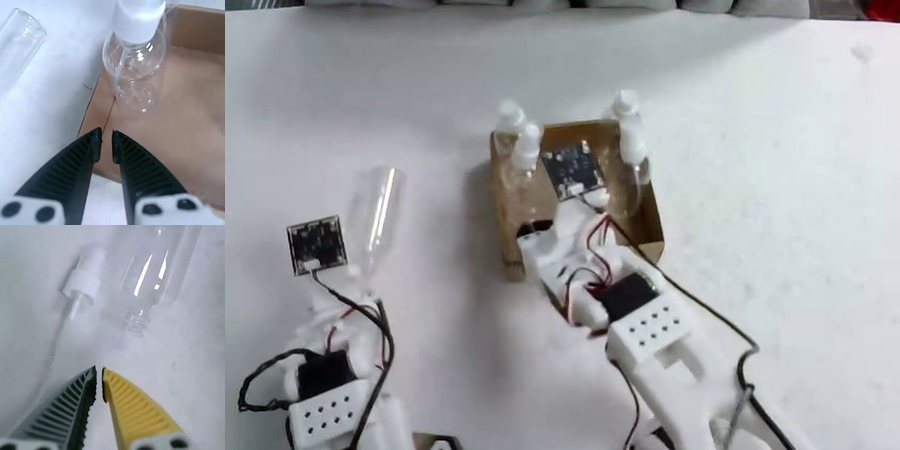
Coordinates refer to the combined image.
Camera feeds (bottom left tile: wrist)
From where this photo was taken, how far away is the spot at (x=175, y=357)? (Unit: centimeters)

Approximately 15.5 cm.

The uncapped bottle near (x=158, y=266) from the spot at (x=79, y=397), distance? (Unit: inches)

Roughly 4.8 in in a straight line.

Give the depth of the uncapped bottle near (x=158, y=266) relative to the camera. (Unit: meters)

About 0.171 m from the camera.

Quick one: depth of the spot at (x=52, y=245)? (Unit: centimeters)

Somewhere near 17.9 cm.

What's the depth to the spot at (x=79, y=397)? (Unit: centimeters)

Maybe 10.0 cm.

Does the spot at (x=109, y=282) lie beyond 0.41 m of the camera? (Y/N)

N

